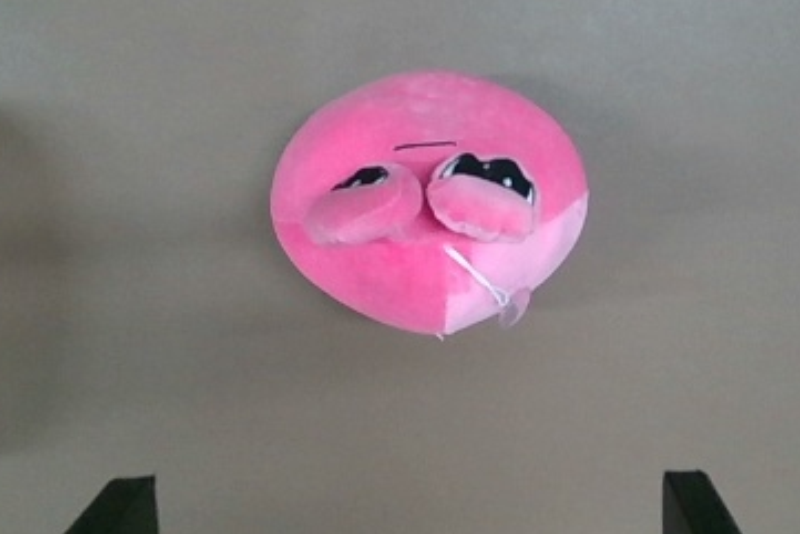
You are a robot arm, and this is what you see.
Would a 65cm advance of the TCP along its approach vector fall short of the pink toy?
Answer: Nope.
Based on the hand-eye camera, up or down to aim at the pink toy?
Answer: Up.
